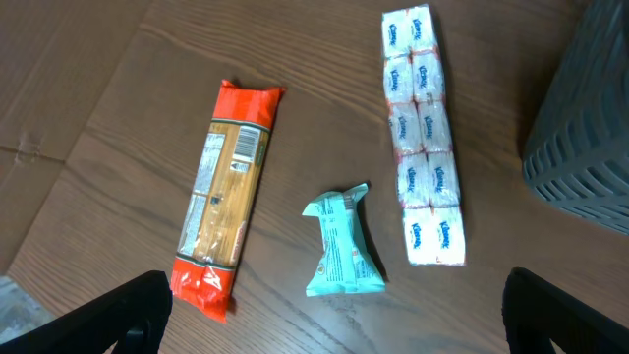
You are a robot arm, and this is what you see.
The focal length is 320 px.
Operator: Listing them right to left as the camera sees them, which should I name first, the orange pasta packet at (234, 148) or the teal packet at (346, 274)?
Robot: the teal packet
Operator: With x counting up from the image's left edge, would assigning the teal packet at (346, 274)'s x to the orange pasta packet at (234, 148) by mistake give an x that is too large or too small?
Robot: too large
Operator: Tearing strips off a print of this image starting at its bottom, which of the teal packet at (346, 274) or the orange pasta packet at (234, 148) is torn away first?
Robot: the teal packet
